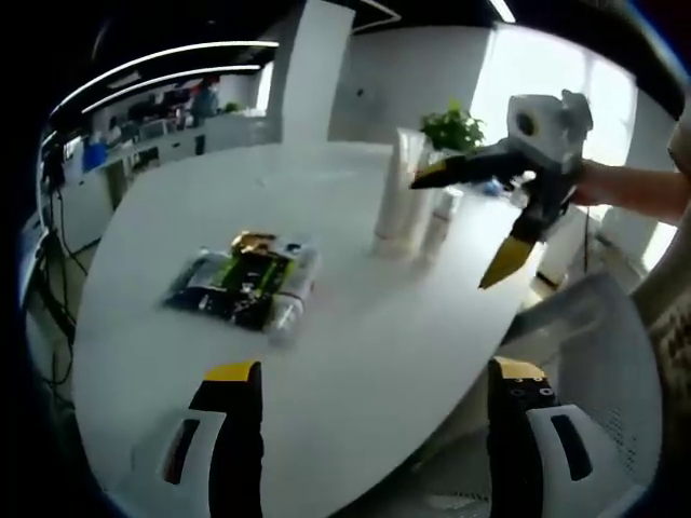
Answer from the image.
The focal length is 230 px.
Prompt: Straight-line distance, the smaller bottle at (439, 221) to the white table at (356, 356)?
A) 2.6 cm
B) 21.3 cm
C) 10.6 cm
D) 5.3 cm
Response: B

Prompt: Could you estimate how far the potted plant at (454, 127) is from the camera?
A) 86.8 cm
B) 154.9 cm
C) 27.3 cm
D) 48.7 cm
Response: A

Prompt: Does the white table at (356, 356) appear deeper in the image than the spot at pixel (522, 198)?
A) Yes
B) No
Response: B

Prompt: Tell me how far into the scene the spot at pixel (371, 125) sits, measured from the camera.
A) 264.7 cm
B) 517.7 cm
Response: A

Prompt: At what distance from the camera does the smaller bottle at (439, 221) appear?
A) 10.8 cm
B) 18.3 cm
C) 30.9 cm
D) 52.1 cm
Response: C

